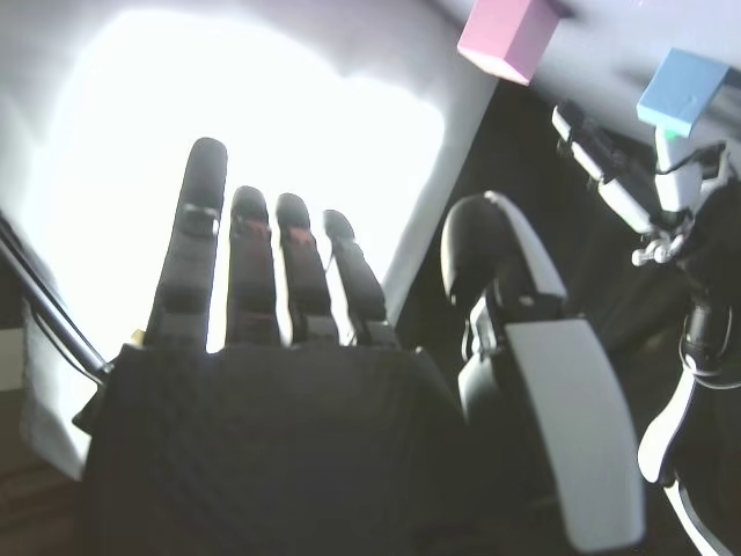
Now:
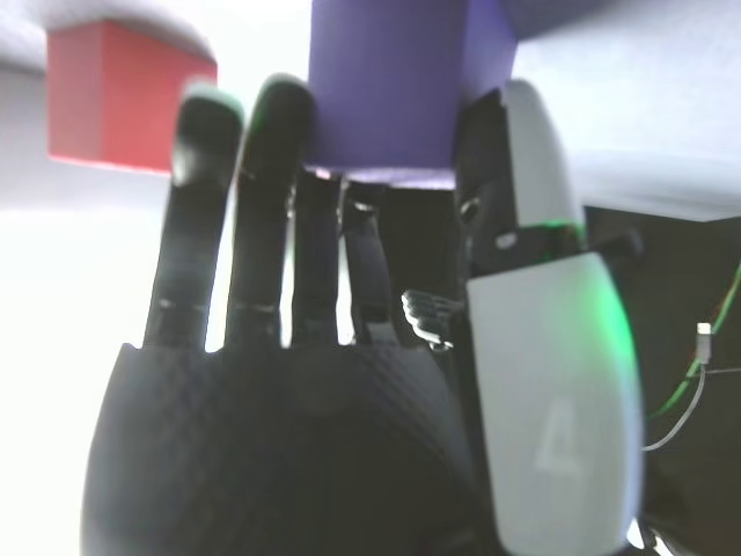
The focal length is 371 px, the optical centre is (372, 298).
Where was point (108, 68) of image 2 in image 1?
out of view
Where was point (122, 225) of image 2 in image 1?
[283, 50]
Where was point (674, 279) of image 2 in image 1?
out of view
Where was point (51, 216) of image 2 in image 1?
[233, 20]
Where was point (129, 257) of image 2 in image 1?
[280, 84]
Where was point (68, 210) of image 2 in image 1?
[247, 20]
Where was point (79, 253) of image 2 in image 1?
[245, 64]
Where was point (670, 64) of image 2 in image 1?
out of view
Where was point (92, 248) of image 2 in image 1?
[255, 63]
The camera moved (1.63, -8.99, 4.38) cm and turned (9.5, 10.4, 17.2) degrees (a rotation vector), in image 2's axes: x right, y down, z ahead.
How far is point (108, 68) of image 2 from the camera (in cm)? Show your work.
Same point in image 1: out of view, so can't triangulate
Depth ≈ 16.5 cm
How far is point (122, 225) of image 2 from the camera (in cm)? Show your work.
Same point in image 1: (283, 50)
Lens distortion: too large to triangulate
Depth ≈ 39.7 cm
